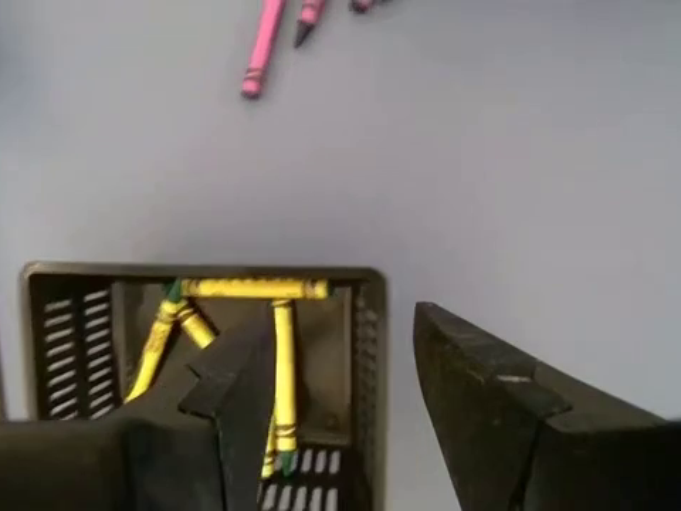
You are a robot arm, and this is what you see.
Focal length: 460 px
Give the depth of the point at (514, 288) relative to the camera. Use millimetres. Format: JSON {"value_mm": 226}
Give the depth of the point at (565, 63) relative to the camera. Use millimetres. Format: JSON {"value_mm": 216}
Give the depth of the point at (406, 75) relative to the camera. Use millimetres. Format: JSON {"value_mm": 220}
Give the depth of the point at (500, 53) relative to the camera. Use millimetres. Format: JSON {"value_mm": 217}
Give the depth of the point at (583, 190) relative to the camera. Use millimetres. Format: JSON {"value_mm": 221}
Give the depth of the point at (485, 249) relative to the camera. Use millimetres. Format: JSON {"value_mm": 225}
